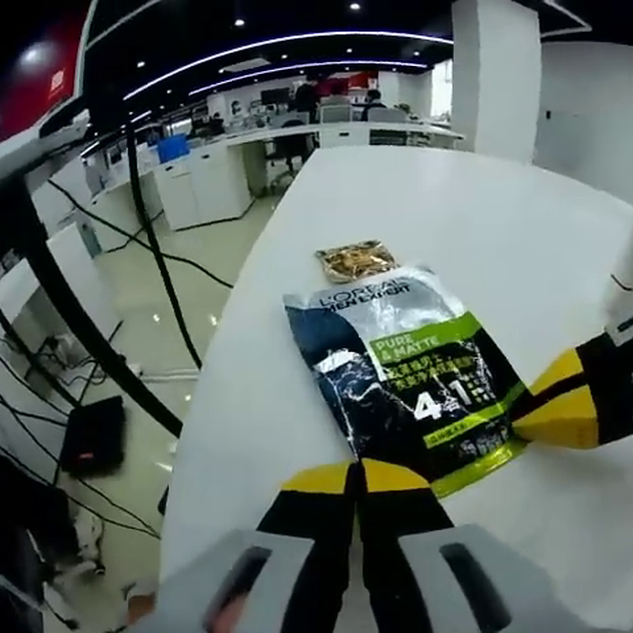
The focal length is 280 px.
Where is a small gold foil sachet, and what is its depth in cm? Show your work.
Position in the image: (355, 260)
Edge pixels: (322, 268), (391, 254)
Span in pixels = √((391 − 322)² + (268 − 254)²) = 70 px
Actual span ≈ 6.6 cm
Distance = focal length × actual span ÷ span in pixels = 280 × 6.6 ÷ 70 = 26.4 cm
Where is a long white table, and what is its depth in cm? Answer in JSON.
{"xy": [496, 238], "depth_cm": 28.1}
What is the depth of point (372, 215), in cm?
32.3
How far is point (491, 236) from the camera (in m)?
0.28
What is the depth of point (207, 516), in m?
0.10
